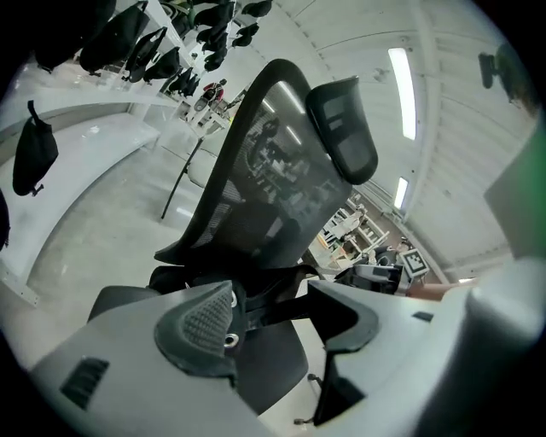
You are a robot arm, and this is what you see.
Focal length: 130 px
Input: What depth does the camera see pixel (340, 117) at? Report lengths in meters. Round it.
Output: 0.26 m
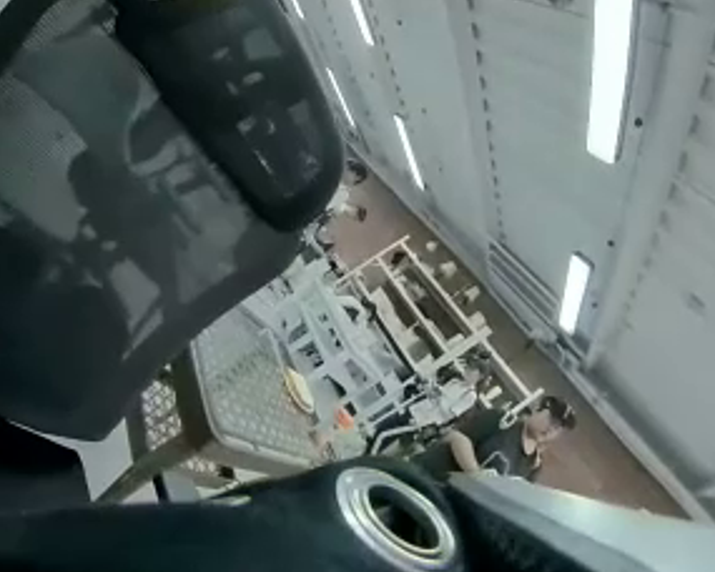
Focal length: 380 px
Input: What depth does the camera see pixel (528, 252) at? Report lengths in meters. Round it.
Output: 4.33 m
